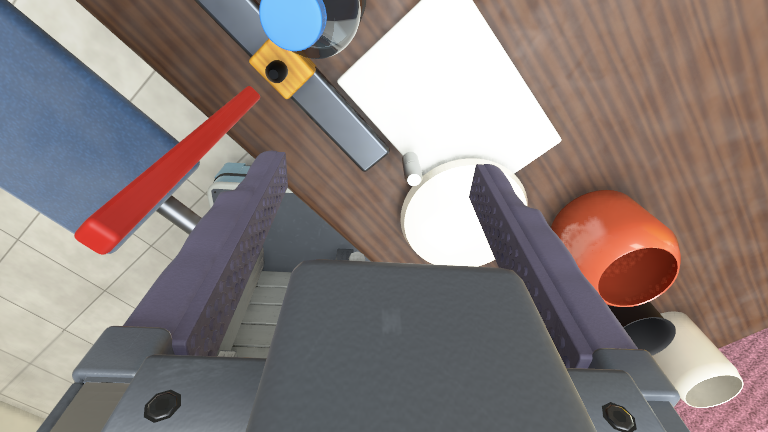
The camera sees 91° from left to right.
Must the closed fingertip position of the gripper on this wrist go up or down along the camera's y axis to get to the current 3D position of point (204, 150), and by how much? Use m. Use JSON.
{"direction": "up", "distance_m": 0.021}

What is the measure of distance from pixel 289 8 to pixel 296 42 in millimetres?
17

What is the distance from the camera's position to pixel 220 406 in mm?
55

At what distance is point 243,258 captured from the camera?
4.31 inches

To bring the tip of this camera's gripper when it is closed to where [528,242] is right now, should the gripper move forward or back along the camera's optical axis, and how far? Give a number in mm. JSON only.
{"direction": "back", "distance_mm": 52}

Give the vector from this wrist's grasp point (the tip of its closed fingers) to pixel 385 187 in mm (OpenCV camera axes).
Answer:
(4, -24, 396)

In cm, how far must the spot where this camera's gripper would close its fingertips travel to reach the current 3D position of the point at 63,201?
27.5

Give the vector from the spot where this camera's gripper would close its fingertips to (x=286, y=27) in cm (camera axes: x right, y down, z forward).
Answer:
(-5.2, -8.5, 4.0)

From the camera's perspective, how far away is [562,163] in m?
0.549

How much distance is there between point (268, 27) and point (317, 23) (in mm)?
27

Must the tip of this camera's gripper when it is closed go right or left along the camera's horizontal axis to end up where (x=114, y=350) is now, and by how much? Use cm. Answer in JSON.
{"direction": "left", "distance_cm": 4.8}

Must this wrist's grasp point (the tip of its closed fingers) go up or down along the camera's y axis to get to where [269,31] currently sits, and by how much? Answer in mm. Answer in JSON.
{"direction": "up", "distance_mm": 83}

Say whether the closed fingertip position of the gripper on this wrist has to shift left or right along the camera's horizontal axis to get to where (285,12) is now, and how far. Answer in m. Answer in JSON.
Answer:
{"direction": "left", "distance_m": 0.051}

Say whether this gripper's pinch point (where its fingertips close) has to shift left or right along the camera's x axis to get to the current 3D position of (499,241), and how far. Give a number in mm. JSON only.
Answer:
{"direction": "right", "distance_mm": 41}

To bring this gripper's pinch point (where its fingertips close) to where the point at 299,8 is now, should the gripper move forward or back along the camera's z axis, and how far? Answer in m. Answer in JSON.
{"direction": "forward", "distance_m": 0.036}

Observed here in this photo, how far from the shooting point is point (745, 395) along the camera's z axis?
77.9cm

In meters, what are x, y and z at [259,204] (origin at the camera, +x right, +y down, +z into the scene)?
(-0.041, -0.004, 0.125)

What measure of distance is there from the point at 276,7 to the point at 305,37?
0.79 inches

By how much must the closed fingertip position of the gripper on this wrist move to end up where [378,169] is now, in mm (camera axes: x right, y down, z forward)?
(-6, -49, 381)

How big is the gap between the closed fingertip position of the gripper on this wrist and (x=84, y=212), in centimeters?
26.8
